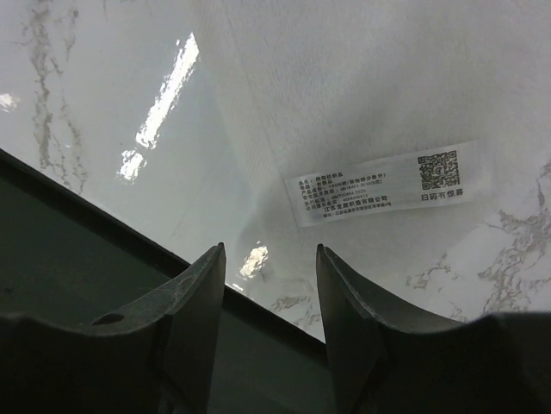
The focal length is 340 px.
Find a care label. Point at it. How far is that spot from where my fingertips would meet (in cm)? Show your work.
Where the fingertips would meet: at (269, 255), depth ≈ 14.9 cm
Care label: at (452, 174), depth ≈ 15.9 cm
Forward = object depth − fingertip depth = 15.9 − 14.9 = 1.0 cm
Right of the fingertips ≈ 8.7 cm
Down from the fingertips ≈ -3.6 cm
Straight-line distance = √(forward² + right² + down²) = √(1.0² + 8.7² + (-3.6)²) = 9.5 cm
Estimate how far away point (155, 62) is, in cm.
14.9
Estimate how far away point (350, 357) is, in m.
0.086
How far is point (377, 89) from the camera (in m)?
0.149
